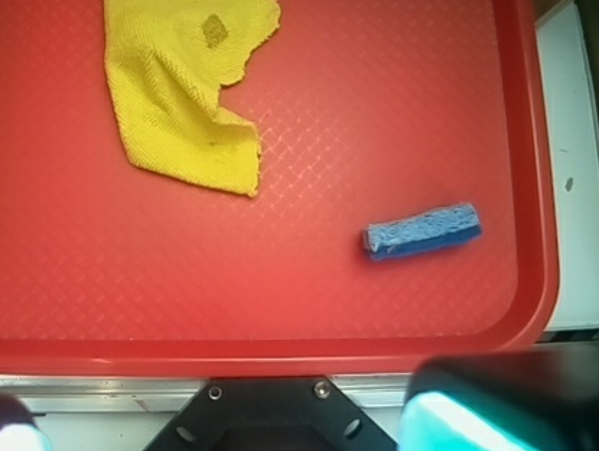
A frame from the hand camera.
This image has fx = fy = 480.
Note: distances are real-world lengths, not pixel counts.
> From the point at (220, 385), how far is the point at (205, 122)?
Close to 167mm.
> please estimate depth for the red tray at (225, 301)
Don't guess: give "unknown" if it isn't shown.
306mm from the camera.
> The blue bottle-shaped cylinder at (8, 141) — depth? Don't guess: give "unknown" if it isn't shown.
unknown
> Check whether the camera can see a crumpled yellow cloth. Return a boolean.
true
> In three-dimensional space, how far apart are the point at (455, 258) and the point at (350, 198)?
Around 81mm, point to point.
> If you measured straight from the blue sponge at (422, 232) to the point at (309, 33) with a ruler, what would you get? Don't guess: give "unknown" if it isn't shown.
154mm
